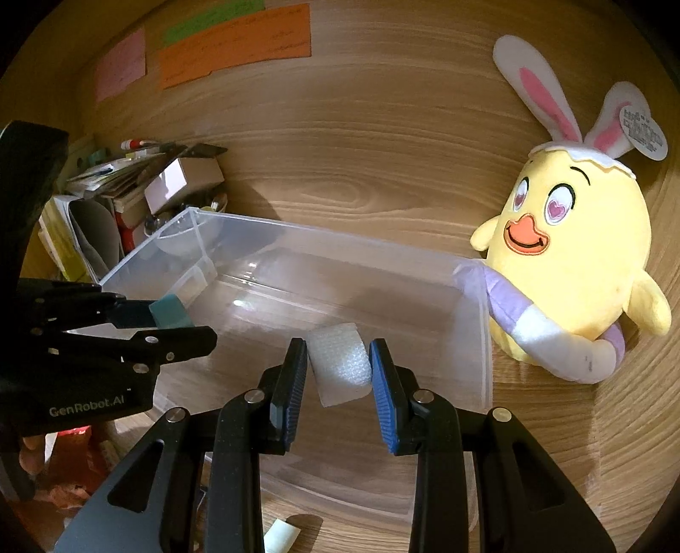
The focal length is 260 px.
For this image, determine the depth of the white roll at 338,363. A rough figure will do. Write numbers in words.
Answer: Eleven centimetres.
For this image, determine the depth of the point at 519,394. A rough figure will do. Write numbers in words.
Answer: Sixteen centimetres.
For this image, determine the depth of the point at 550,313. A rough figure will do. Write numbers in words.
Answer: Twelve centimetres.
